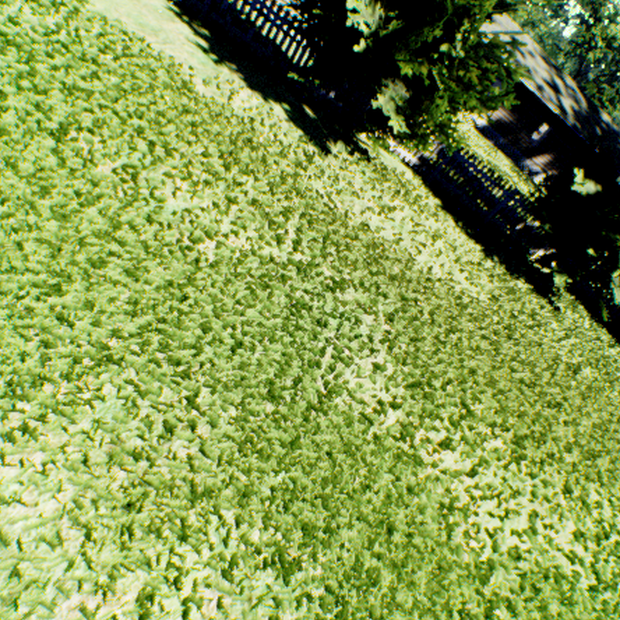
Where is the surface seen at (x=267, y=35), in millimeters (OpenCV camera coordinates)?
(-1028, -6680, 11318)

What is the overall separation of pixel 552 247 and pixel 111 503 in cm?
1247

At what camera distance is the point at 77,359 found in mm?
3318

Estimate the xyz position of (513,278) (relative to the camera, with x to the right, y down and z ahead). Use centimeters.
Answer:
(552, -83, 1206)

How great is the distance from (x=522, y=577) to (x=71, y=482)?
4.36 meters

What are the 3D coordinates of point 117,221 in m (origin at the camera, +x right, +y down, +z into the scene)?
(-1.91, -0.87, 4.55)

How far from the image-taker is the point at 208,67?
9.21m

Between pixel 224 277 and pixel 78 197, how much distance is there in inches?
62.4

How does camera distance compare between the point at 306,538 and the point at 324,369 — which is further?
the point at 324,369

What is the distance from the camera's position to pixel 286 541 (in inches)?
126

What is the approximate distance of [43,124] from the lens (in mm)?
4891

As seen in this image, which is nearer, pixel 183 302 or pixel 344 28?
pixel 183 302

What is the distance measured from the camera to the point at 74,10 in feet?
24.1

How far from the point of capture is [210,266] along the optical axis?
16.2 ft

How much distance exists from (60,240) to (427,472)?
4245 millimetres

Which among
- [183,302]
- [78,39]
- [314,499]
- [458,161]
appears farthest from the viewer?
[458,161]

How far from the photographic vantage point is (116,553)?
104 inches

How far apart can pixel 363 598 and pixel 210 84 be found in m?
8.65

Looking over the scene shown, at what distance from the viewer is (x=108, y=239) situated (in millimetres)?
4251

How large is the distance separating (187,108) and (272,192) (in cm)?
190

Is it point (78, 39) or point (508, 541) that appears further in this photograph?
point (78, 39)

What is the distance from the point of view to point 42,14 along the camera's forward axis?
6.51 metres

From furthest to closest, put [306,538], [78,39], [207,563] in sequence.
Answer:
1. [78,39]
2. [306,538]
3. [207,563]
